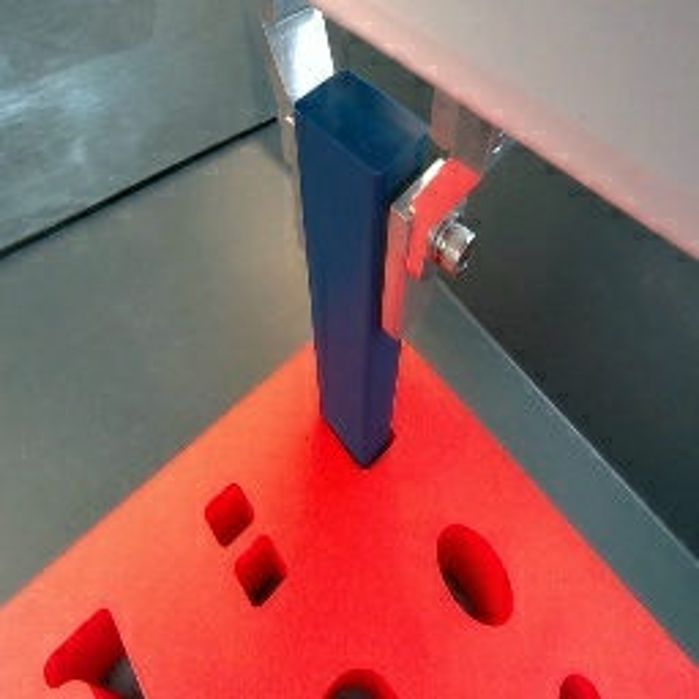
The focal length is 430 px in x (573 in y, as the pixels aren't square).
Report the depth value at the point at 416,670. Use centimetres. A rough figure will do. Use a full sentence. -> Looking through the camera, the point at 416,670 is about 16 cm away.
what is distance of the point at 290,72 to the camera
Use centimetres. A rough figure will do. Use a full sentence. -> In this image, the depth of the point at 290,72 is roughly 12 cm.
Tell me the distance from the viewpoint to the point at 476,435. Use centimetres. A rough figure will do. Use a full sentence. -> Measured from the camera, the point at 476,435 is 22 cm away.
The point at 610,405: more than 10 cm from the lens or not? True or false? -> True.
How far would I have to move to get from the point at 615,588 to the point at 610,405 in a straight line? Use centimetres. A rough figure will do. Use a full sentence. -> In the real scene, the point at 615,588 and the point at 610,405 are separated by 11 cm, point to point.
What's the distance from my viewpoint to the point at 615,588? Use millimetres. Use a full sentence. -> The camera sees the point at 615,588 at a depth of 182 mm.
